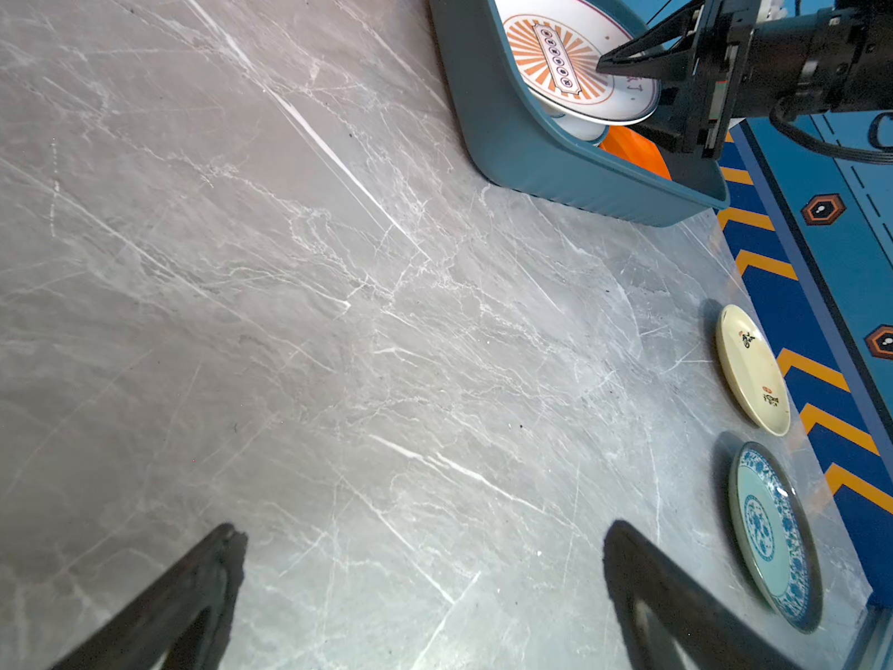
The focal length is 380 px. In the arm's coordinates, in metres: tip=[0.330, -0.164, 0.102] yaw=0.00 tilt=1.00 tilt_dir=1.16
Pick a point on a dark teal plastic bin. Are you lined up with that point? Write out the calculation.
Dark teal plastic bin: pixel (529, 157)
Spot straight below the gripper: (312, 532)
Error right in the image ≈ 0.116 m
Error up in the image ≈ 0.223 m
Image right, in the arm's axes = (cos(yaw), sin(yaw)) = (cos(0.00), sin(0.00)) = (1.000, 0.000)
Image up, in the arm's axes = (-sin(yaw), cos(yaw)) = (0.000, 1.000)
Move = error right * image right + error up * image up = 0.116 * (1.000, 0.000) + 0.223 * (0.000, 1.000) = (0.116, 0.223) m
Target = tip + move = (0.330, -0.164) + (0.116, 0.223) = (0.446, 0.059) m
Distance to move = sqrt(0.116^2 + 0.223^2) = 0.251 m
Lined up (within 0.02 m)? 0.251 >= 0.02, so no
